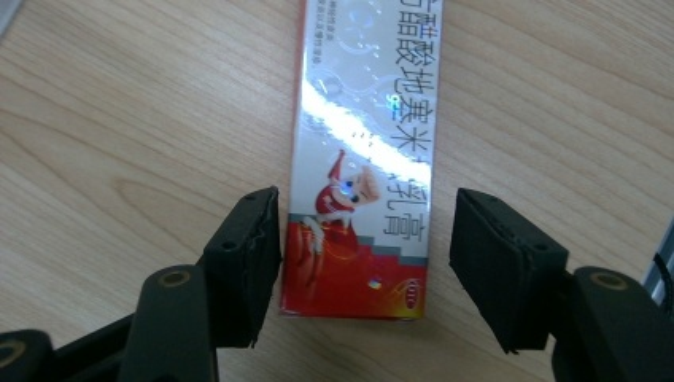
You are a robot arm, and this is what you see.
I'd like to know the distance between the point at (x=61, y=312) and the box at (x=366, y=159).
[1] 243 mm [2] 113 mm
2
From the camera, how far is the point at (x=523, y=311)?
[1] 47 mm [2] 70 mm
2
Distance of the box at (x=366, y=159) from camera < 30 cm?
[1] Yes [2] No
1
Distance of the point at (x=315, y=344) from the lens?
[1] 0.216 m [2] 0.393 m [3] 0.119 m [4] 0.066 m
3
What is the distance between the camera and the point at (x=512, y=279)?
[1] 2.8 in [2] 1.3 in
1
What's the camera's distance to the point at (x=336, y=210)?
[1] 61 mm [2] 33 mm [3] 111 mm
3
